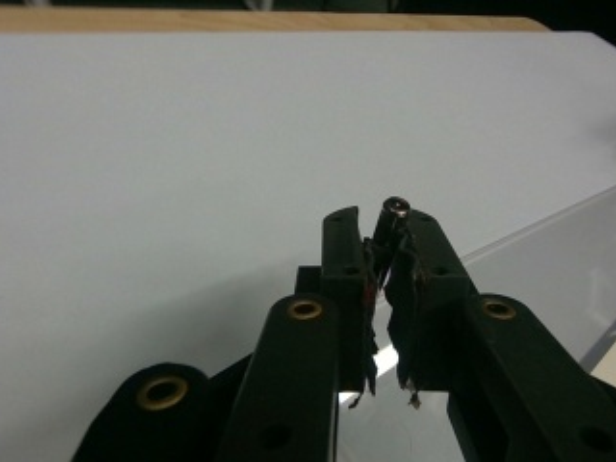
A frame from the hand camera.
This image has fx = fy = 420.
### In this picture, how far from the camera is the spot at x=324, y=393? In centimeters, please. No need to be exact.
5

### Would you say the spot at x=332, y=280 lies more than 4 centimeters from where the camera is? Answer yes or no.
yes

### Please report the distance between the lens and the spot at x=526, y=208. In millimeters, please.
216

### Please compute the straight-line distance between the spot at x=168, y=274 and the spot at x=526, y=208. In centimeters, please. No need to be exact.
18

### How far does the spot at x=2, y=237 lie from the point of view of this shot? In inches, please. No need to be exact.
5

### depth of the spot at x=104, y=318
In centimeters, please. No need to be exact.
13

